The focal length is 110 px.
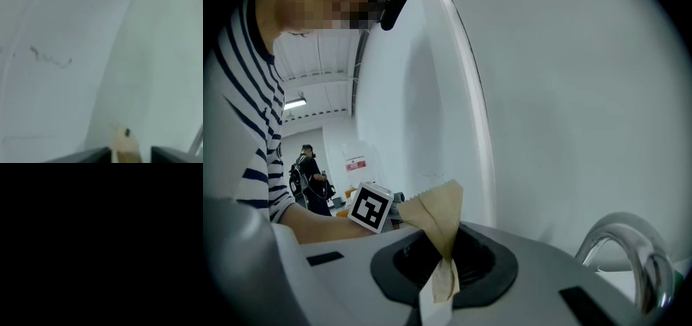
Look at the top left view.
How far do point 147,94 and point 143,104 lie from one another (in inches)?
1.58

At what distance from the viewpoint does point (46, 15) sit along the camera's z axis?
9.7 cm

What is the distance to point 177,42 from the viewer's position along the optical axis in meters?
0.424

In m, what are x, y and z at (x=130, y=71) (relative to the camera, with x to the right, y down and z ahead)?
(0.087, -0.034, 0.323)

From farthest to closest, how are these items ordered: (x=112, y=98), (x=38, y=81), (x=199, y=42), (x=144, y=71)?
(x=199, y=42), (x=144, y=71), (x=112, y=98), (x=38, y=81)

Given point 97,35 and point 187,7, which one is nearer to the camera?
point 97,35

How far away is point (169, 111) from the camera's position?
42.2cm

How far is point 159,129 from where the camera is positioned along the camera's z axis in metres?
0.400

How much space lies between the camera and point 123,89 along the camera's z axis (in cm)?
31.6

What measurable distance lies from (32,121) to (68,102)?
4.1 cm

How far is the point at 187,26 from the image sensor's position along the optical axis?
46.4 cm

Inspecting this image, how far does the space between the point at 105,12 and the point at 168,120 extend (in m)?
0.521

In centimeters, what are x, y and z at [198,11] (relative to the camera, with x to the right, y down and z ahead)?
(70.6, -59.5, 54.8)

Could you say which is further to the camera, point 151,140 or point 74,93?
point 151,140

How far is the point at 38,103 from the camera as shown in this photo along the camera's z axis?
0.099m

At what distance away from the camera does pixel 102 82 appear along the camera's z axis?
29.0 cm

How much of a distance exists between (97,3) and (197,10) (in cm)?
93.8

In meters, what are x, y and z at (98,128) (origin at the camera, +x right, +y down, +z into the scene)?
(-0.013, 0.133, 0.289)

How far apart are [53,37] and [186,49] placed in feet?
2.092

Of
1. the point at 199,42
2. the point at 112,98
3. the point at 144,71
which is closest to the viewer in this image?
the point at 112,98

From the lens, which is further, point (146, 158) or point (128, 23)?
point (146, 158)

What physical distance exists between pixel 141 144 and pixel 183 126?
0.398 meters

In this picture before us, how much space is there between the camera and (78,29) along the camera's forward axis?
110 mm
